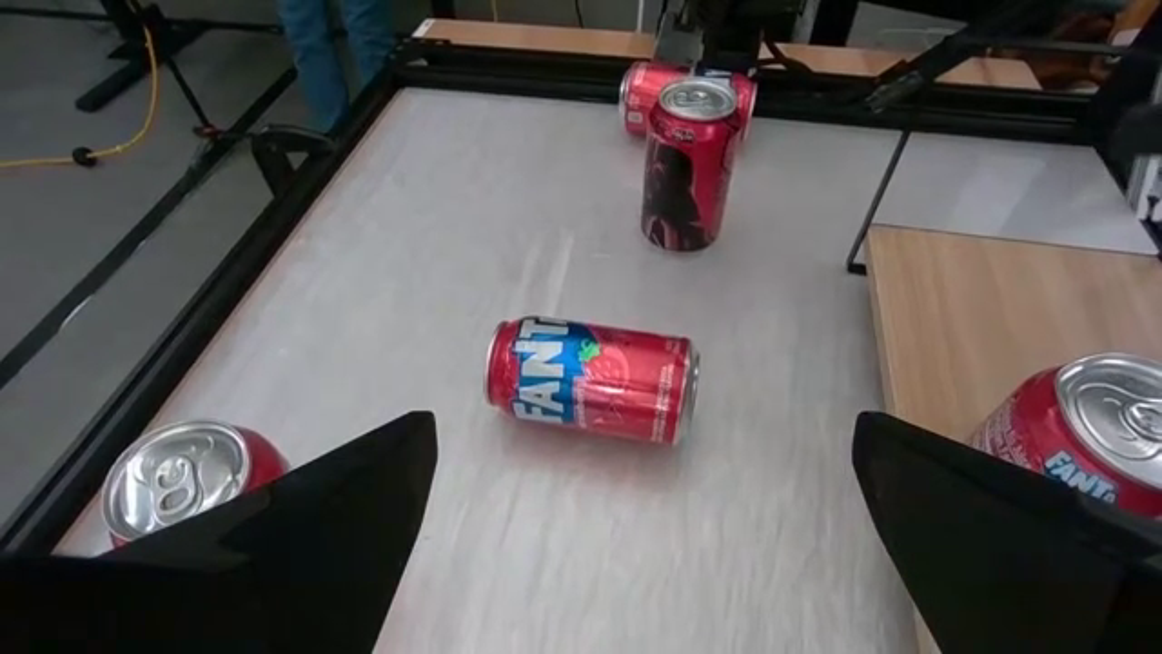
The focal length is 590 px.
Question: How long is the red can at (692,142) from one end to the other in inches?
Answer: 4.9

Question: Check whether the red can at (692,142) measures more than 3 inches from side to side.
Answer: no

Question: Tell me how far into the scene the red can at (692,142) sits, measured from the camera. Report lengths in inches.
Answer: 15.6

